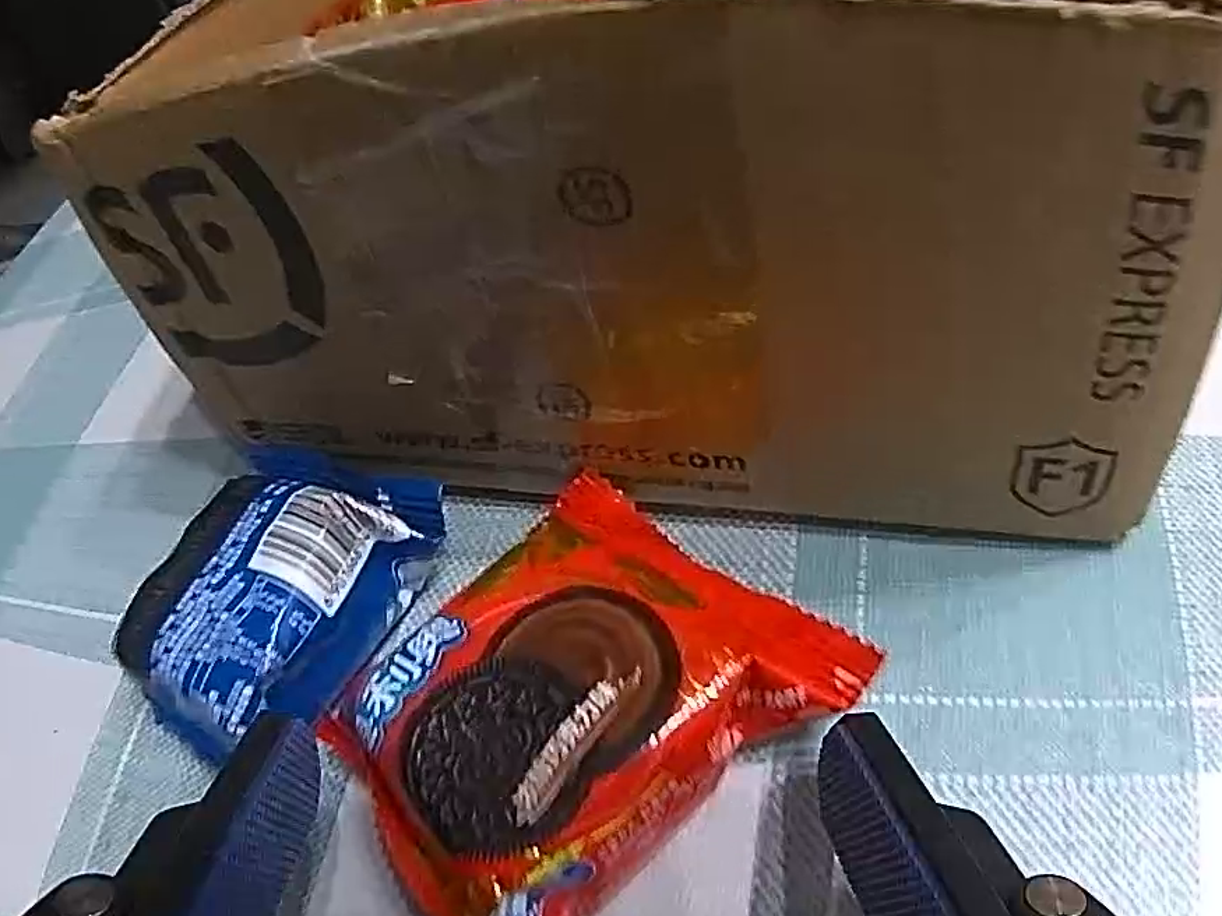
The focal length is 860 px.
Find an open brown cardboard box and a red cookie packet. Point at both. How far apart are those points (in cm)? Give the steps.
Open brown cardboard box: at (669, 246), depth ≈ 11.1 cm
Red cookie packet: at (599, 749), depth ≈ 11.6 cm
Difference across the image ≈ 6.9 cm
Depth difference = 11.6 - 11.1 = 0.5 cm
Distance = √(difference across the image² + depth difference²) = √(6.9² + 0.5²) = 6.9 cm
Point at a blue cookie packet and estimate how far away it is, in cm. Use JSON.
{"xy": [278, 609], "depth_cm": 14.6}
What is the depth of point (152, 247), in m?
0.144
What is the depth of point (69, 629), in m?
0.204
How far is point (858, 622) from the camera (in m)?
0.145
